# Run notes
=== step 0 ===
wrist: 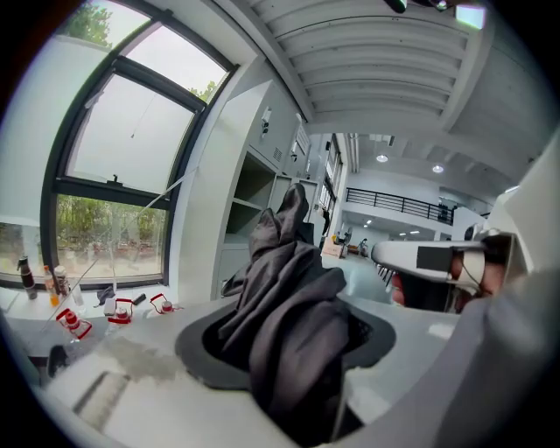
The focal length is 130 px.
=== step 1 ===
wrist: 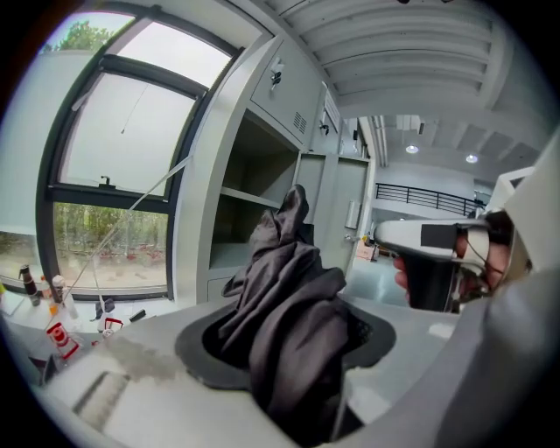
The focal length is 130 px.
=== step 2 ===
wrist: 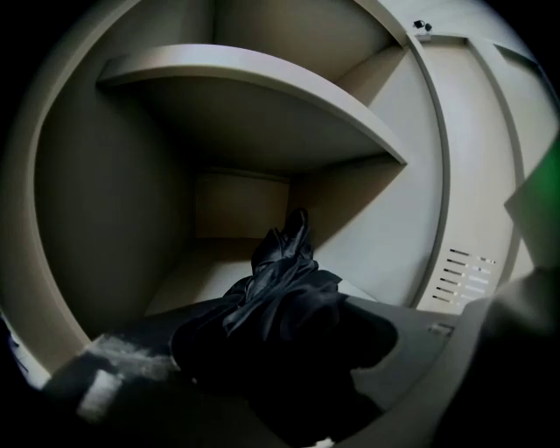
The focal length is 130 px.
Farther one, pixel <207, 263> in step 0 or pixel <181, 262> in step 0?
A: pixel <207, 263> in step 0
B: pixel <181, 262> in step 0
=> B
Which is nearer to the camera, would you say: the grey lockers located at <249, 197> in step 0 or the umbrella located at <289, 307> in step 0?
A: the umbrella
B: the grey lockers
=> A
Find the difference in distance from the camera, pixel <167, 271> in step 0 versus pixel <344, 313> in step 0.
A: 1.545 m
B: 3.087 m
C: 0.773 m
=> C
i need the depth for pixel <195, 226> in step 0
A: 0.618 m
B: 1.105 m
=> A
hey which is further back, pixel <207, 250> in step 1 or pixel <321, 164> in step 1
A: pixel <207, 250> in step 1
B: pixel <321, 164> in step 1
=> B
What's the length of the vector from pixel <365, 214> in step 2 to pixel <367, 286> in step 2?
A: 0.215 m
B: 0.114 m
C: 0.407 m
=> B
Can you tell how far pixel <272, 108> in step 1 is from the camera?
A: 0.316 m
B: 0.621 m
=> A
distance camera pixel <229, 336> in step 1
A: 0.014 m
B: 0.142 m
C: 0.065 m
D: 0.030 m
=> C
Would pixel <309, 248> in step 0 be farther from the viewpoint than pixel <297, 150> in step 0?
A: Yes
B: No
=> B
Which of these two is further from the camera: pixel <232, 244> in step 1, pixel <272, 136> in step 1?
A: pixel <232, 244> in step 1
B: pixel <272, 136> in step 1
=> A
